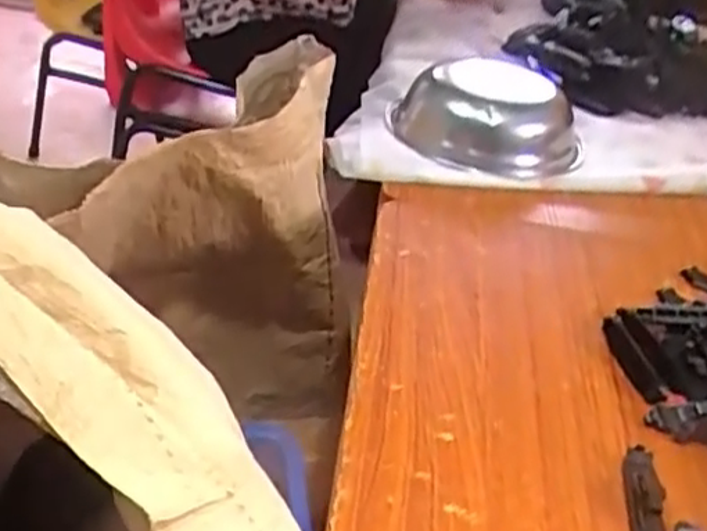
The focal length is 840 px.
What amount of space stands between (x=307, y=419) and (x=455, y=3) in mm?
584

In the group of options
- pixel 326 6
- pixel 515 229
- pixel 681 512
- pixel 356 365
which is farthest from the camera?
pixel 326 6

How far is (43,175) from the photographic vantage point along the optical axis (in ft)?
2.128

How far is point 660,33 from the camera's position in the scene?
3.569ft

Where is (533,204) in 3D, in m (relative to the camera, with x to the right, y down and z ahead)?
(0.166, -0.057, 0.792)

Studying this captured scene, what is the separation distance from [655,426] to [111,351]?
36.2 centimetres

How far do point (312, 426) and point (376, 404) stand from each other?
17.57 inches

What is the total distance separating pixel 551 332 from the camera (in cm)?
61.6

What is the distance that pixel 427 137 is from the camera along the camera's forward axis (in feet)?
2.789

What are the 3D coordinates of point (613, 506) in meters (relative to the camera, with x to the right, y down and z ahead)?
(0.153, 0.142, 0.499)

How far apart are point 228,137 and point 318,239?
178mm

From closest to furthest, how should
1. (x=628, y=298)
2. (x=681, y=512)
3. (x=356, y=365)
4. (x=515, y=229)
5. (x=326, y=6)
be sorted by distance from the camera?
(x=681, y=512)
(x=356, y=365)
(x=628, y=298)
(x=515, y=229)
(x=326, y=6)

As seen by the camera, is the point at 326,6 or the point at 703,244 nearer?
the point at 703,244

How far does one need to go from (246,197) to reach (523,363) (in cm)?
27.9

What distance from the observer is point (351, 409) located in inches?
20.81

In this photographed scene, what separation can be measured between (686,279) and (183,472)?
49.6 centimetres

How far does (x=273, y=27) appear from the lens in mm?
1272

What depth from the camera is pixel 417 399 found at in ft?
1.774

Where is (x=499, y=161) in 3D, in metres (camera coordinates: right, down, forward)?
(0.142, -0.101, 0.827)

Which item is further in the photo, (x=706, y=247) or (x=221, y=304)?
(x=221, y=304)

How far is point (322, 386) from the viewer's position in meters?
0.933

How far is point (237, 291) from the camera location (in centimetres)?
83.4

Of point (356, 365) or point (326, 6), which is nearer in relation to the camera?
point (356, 365)
